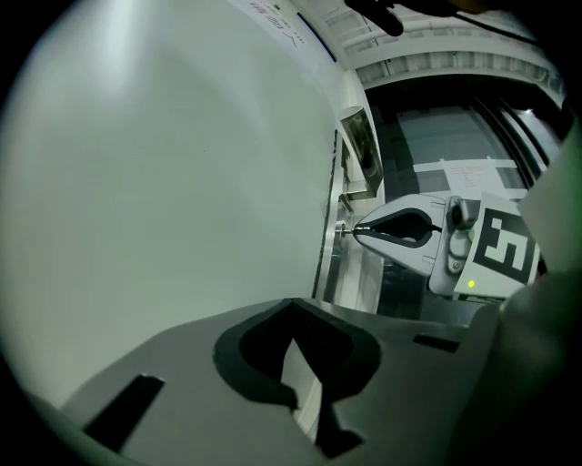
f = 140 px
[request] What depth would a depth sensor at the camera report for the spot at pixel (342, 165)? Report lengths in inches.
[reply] About 7.9 inches
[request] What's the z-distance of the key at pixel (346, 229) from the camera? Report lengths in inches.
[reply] About 7.8 inches
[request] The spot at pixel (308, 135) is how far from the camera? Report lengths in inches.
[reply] About 6.1 inches
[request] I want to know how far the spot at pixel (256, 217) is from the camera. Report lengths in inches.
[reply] About 3.9 inches
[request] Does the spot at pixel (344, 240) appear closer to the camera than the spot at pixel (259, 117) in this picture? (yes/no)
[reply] No
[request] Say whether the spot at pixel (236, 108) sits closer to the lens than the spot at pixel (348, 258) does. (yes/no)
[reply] Yes
